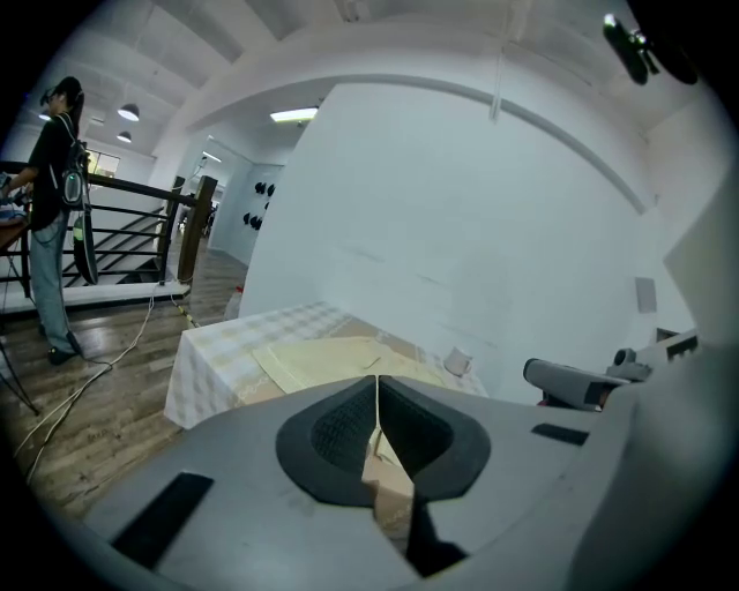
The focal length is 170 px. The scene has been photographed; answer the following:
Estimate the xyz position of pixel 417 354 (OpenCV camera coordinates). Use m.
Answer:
(0.174, 0.239, 0.650)

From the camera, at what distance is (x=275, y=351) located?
0.36 m

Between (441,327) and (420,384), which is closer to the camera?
(420,384)

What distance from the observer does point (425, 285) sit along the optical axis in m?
0.72

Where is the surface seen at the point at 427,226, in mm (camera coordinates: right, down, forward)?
(234, -287, 698)

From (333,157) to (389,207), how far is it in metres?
0.45

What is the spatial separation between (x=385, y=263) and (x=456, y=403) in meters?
0.71

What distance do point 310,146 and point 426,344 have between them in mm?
1244

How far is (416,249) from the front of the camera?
716mm

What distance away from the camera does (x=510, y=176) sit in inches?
23.06

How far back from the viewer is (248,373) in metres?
0.27

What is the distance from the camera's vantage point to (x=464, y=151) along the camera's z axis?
62.6 cm

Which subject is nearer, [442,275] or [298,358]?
[298,358]

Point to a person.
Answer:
(52, 219)

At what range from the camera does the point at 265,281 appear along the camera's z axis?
91.5cm

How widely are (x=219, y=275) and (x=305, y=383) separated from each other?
3215 millimetres

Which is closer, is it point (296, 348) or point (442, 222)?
point (296, 348)

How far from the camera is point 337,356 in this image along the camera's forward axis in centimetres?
45.2
